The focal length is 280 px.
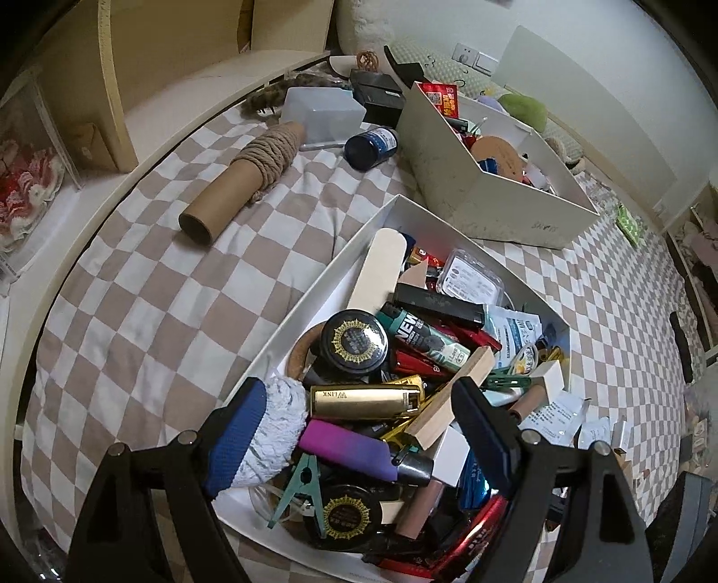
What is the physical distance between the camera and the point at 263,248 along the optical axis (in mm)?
238

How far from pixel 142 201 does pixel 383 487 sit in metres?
0.353

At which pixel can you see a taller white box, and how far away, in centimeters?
(484,188), 25.5 centimeters

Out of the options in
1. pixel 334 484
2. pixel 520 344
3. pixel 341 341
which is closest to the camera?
pixel 334 484

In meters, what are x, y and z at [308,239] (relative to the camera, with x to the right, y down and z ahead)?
(-0.046, -0.068, 0.259)

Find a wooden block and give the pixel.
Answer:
(450, 399)

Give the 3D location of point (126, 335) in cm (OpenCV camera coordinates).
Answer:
(-18.6, 2.1, 16.7)

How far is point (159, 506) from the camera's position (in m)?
0.121

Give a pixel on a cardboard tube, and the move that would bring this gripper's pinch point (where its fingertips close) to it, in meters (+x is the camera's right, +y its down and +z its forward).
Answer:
[242,179], offset (-0.107, -0.157, 0.093)

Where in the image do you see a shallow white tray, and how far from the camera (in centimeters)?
(331,273), 20.7 centimeters

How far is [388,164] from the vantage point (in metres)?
0.360

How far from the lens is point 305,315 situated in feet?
0.655

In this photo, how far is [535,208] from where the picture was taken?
0.949 feet

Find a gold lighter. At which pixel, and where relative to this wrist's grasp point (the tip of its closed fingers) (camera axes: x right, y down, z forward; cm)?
[365,402], offset (0.5, 2.2, 3.1)

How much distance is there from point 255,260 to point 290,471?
172mm

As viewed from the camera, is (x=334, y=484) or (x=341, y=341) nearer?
(x=334, y=484)

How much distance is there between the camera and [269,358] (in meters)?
0.169

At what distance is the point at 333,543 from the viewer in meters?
0.120

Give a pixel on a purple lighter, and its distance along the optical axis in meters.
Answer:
[348, 448], 0.144 meters

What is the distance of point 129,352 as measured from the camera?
0.532ft

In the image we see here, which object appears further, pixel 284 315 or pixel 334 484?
pixel 284 315

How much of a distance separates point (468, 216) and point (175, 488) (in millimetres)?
348

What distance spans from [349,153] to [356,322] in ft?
0.819
